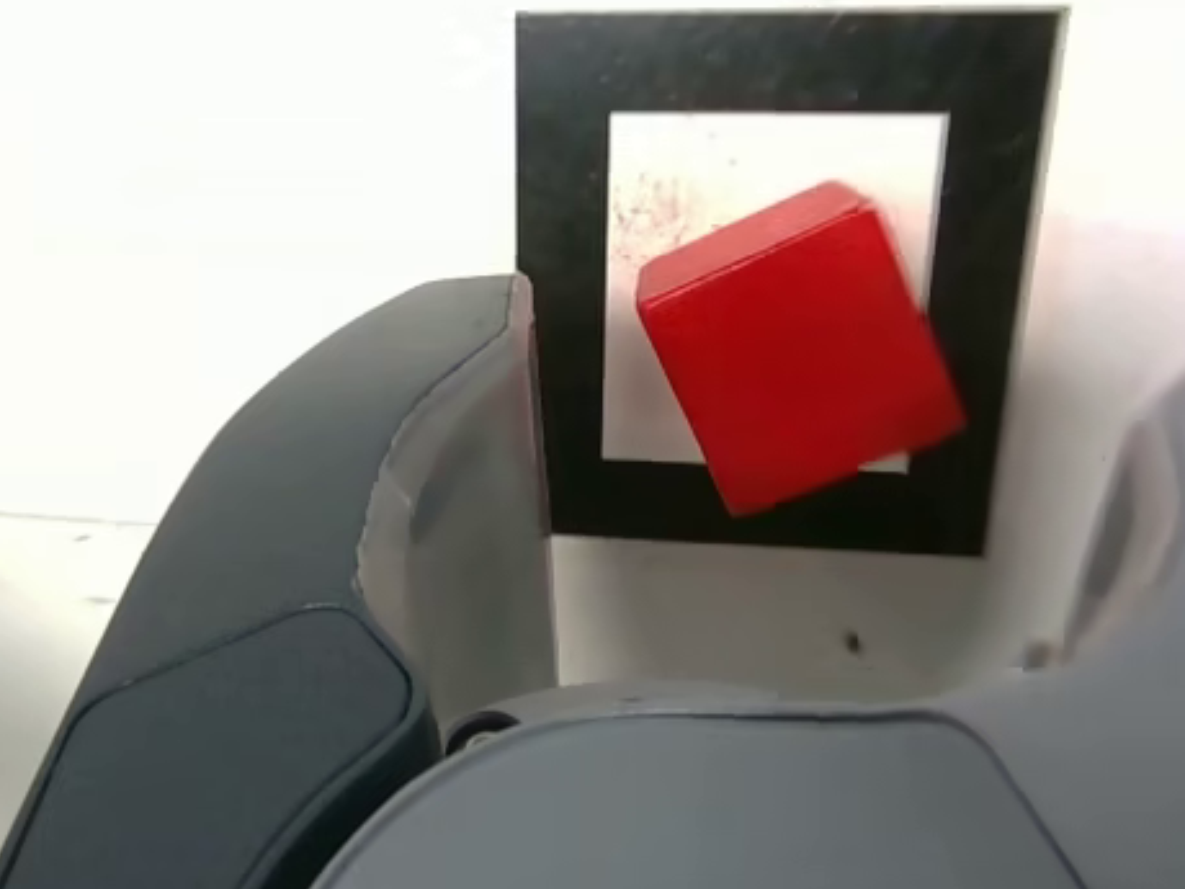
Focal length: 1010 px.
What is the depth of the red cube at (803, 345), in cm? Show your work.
Real size ≈ 4.0 cm
Edge pixels: (678, 399), (912, 299)
Size in pixels = √((912 - 678)² + (399 - 299)²) = 254 px
Depth = focal length × real size / size in pixels = 1010 × 4.0 / 254 = 15.9 cm
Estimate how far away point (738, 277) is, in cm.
16.0
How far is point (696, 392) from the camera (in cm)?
16.7
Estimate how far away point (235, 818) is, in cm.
6.2
